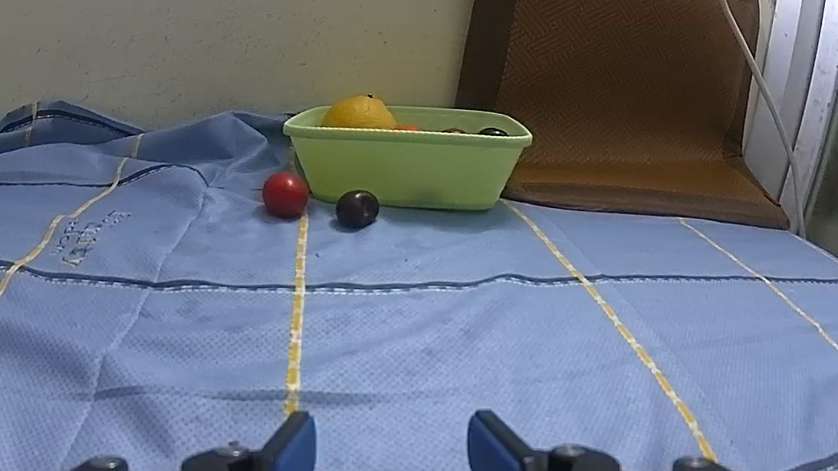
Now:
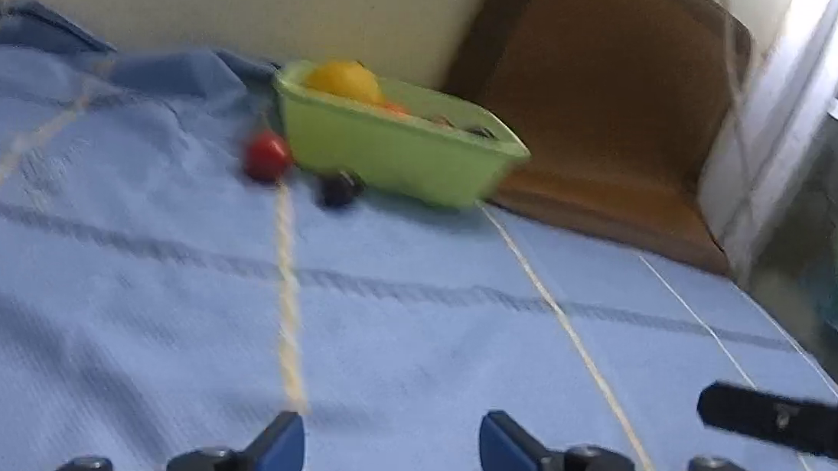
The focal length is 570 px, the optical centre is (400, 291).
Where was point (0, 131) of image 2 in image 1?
[41, 216]
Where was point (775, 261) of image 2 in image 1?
[833, 202]
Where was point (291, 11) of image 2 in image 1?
[296, 63]
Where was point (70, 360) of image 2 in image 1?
[96, 384]
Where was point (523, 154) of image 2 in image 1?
[530, 141]
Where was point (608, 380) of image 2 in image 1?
[642, 339]
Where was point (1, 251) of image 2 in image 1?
[41, 308]
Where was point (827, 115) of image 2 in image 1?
out of view
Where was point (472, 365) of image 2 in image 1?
[487, 343]
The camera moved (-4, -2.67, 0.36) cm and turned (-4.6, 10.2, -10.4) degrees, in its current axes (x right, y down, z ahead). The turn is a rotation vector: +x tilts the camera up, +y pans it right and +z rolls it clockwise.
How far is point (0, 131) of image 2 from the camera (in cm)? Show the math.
Match in image 1: (41, 216)
Lens distortion: too large to triangulate
Depth by eye ≈ 26.3 cm
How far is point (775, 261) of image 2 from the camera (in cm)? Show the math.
Match in image 1: (833, 202)
Lens distortion: too large to triangulate
Depth by eye ≈ 62.1 cm
